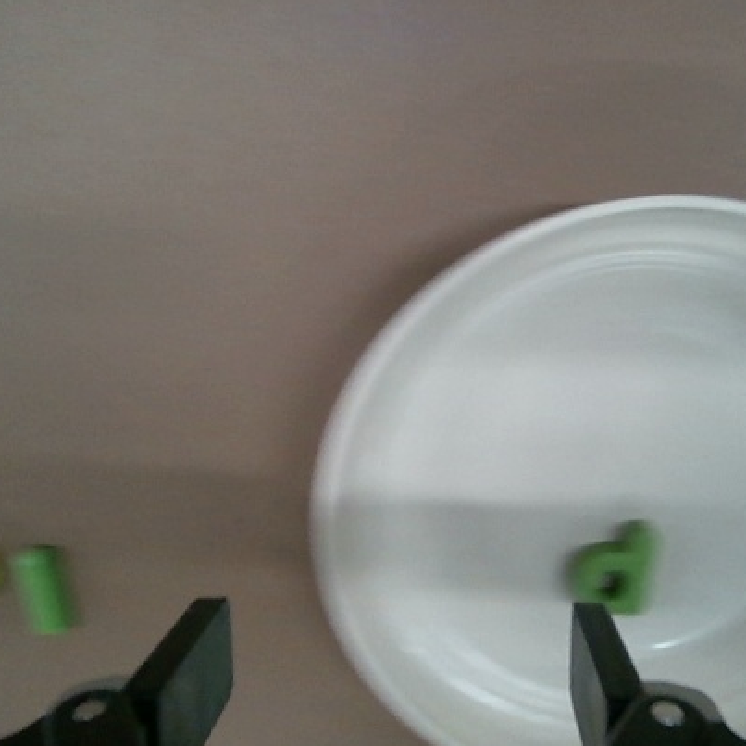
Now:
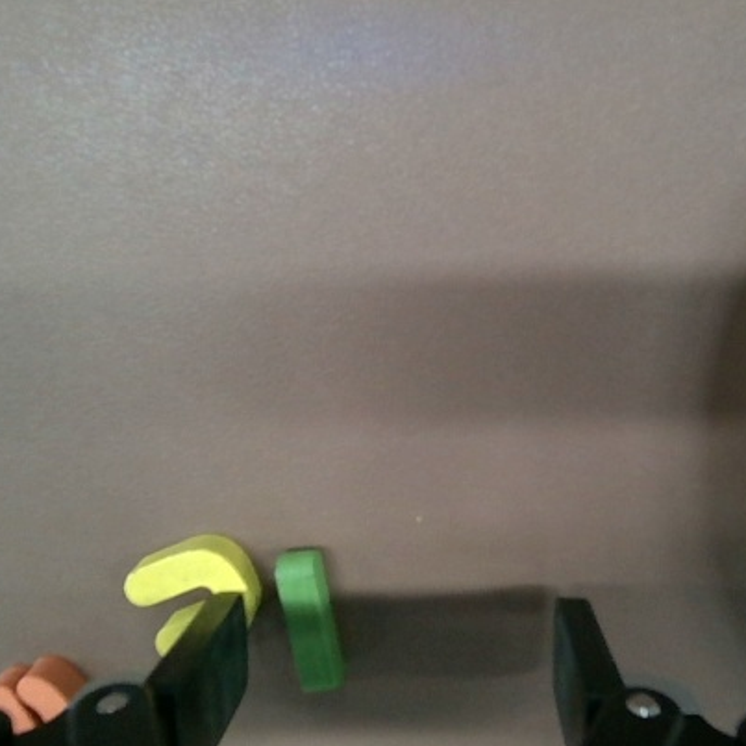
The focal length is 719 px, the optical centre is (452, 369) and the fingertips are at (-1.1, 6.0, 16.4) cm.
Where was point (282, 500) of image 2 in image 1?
[15, 514]
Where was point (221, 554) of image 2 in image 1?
out of view
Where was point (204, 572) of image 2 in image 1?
out of view
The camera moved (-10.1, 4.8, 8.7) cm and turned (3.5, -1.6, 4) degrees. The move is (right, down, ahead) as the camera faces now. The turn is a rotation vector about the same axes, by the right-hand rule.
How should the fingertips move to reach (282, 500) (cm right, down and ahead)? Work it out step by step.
Same point in image 1: (15, 514)
Lens distortion: small
Corrected for the turn = (15, 514) rotated by (-3.5, 1.6, -4) degrees = (48, 587)
Shift in x = 48 - 282 = -234 px
Pixels from centre = 48 - 452 = -404 px
Depth = (focal length * move right - pixels from centre * move ahead) / shift = (719 * (-10.1) - (-404) * 8.7) / (-234) = (-7261.9 - (-3514.8)) / (-234) = -3747.1 / (-234) = 16.0 cm
Right of the camera = (x - centre x) * depth / focal length = (282 - 452) * 16.0 / 719 = -3.8 cm
Down from the camera = (y - centre y) * depth / focal length = (500 - 369) * 16.0 / 719 = 2.9 cm
Offset = (right, down, depth) - fingertips = (-3.8, 2.9, 16.0) - (-1.1, 6.0, 16.4) = (-2.7, -3.1, -0.4) cm
Between the fingers? no
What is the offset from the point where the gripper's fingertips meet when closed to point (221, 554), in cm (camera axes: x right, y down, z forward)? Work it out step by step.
Same point in image 1: out of view, so can't triangulate
Depth ~ 15.0 cm
Right of the camera = (x - centre x) * depth / focal length = (221 - 452) * 15.0 / 719 = -4.8 cm
Down from the camera = (y - centre y) * depth / focal length = (554 - 369) * 15.0 / 719 = 3.9 cm
Offset = (right, down, depth) - fingertips = (-4.8, 3.9, 15.0) - (-1.1, 6.0, 16.4) = (-3.7, -2.1, -1.4) cm
Between the fingers? no
